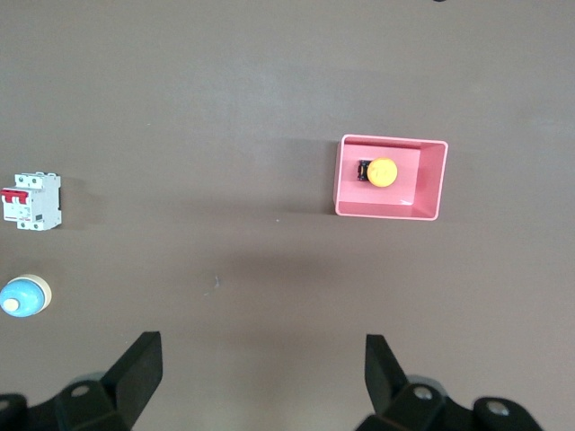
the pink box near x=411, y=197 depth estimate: 54.5 centimeters
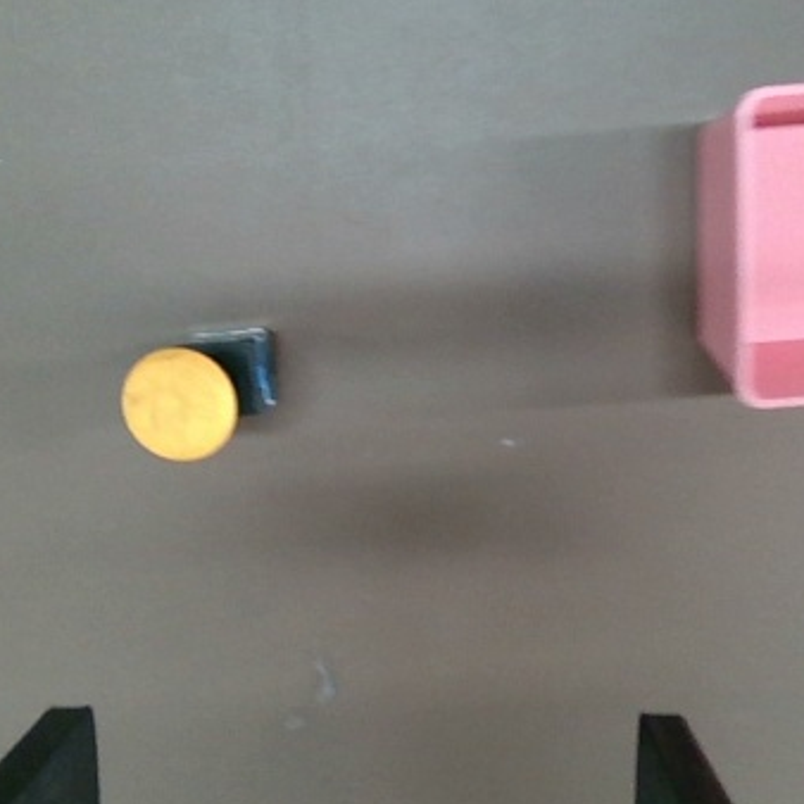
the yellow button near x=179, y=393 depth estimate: 30.6 centimeters
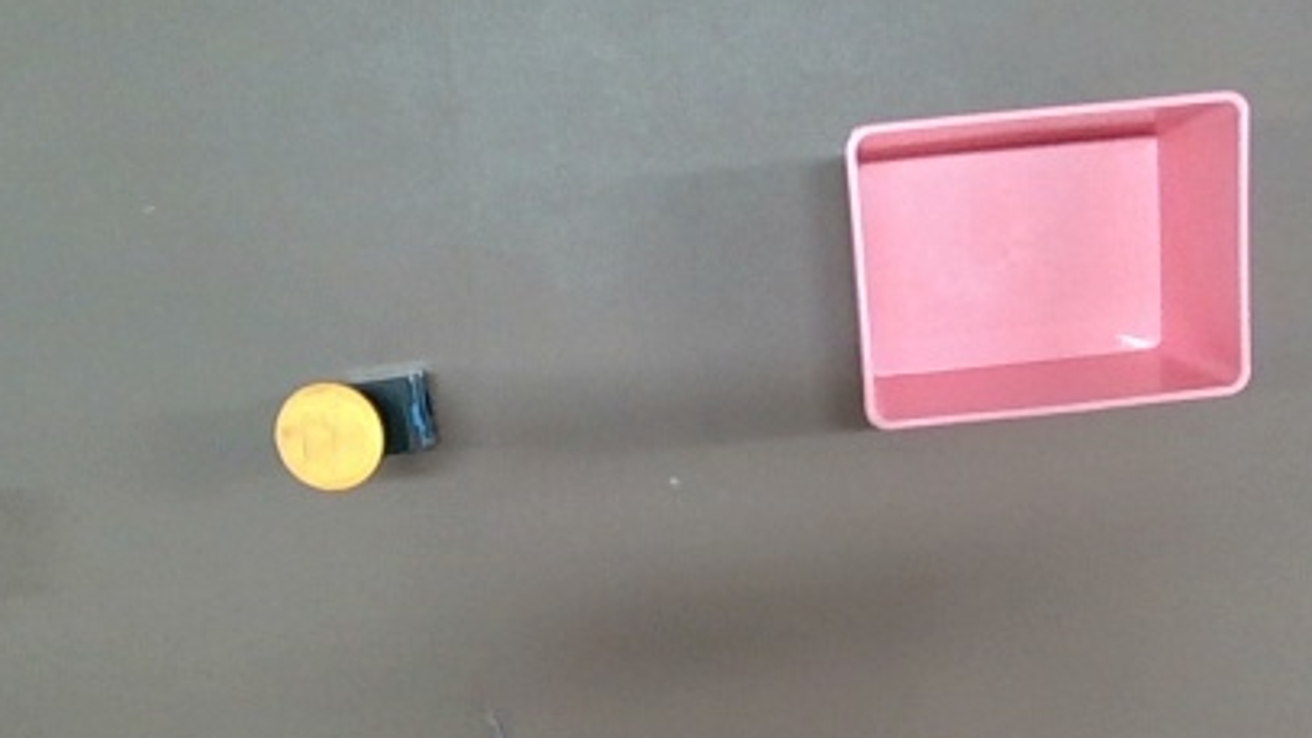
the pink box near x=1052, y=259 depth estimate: 51.8 centimeters
